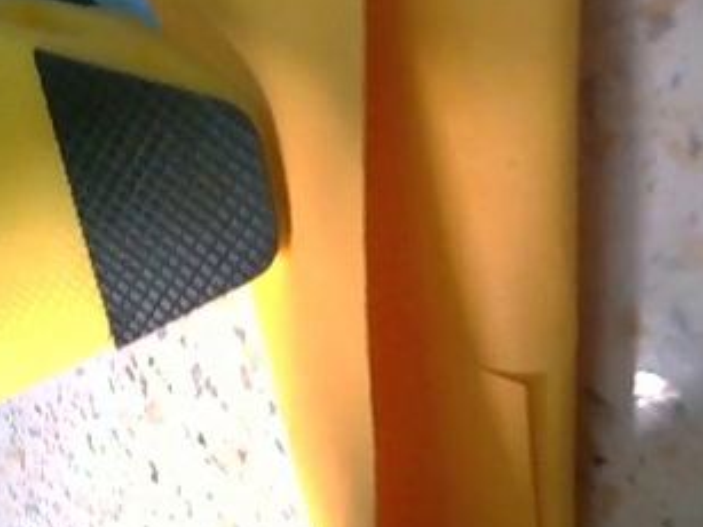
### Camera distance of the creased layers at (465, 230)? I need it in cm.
6.9

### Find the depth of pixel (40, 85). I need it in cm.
8.0

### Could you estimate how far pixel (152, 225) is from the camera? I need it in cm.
8.3

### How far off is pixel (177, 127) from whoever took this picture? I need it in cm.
8.0

